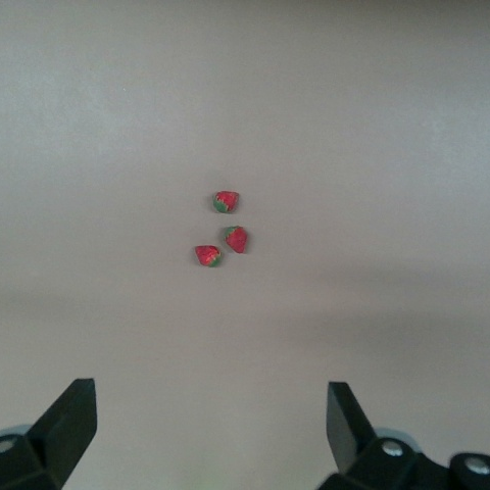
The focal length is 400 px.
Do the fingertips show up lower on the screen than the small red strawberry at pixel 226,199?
Yes
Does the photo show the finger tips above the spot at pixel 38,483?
Yes
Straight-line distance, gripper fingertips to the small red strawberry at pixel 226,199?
About 41.9cm
